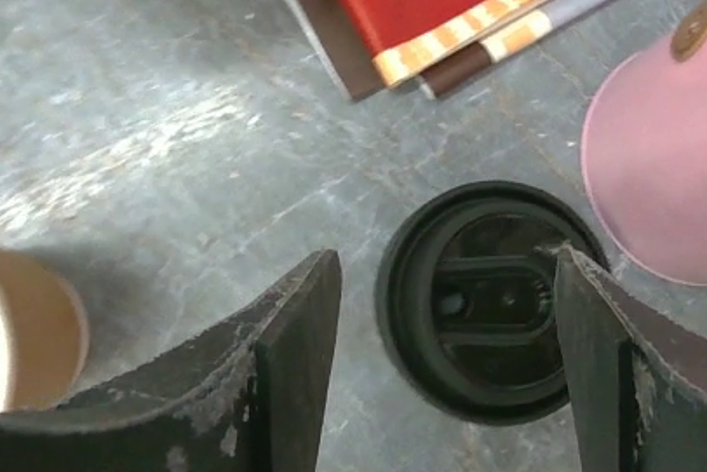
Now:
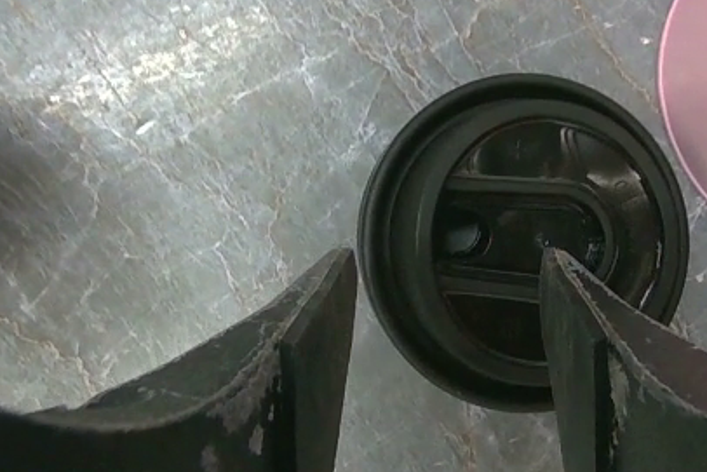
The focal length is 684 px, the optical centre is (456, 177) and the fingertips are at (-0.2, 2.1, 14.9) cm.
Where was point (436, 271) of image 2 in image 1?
[436, 330]
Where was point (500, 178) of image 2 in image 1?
[475, 259]
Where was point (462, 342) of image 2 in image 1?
[461, 379]
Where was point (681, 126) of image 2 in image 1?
[603, 204]
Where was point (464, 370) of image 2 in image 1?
[466, 400]
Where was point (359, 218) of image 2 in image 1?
[375, 296]
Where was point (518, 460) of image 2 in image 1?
[508, 466]
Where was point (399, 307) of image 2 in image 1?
[413, 359]
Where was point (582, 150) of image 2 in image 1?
[529, 231]
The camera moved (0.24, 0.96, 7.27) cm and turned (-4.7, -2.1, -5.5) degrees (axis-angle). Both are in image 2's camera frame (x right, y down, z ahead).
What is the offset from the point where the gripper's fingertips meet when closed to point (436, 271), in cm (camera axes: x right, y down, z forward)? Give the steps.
In image 1: (436, 330)
Lens distortion: small
With the camera's turn undone = (436, 330) rotated by (4.7, 2.1, 5.5) degrees = (449, 271)
Disparity in x = 449 - 436 = 13 px
Pixels from centre = 449 - 456 = -7 px
Depth = (focal length · move right - pixels from centre · move ahead) / disparity = (684 · 0.24 - (-7) · 7.27) / 13 = (164.16 - (-50.89)) / 13 = 215.05 / 13 = 16.5 cm
Right of the camera = (x - centre x) · depth / focal length = (436 - 456) · 16.5 / 684 = -0.5 cm
Down from the camera = (y - centre y) · depth / focal length = (271 - 177) · 16.5 / 684 = 2.3 cm
From the fingertips = (right, down, depth) - fingertips = (-0.5, 2.3, 16.5) - (-0.2, 2.1, 14.9) = (-0.3, 0.2, 1.6) cm
If I closed now, would that point be between the fingertips? maybe
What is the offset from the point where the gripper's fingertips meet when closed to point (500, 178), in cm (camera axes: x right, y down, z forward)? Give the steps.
In image 1: (475, 259)
Lens distortion: small
With the camera's turn undone = (475, 259) rotated by (4.7, 2.1, 5.5) degrees = (495, 205)
Disparity in y = 205 - 178 = 27 px
Pixels from centre = 205 - 177 = 28 px
Depth = (focal length · move down - pixels from centre · move ahead) / disparity = (684 · 0.96 - 28 · 7.27) / 27 = (656.64 - 203.56) / 27 = 453.08 / 27 = 16.8 cm
Right of the camera = (x - centre x) · depth / focal length = (500 - 456) · 16.8 / 684 = 1.1 cm
Down from the camera = (y - centre y) · depth / focal length = (178 - 177) · 16.8 / 684 = 0.0 cm
From the fingertips = (right, down, depth) - fingertips = (1.1, 0.0, 16.8) - (-0.2, 2.1, 14.9) = (1.3, -2.1, 1.9) cm
If I closed now, would that point be between the fingertips? no
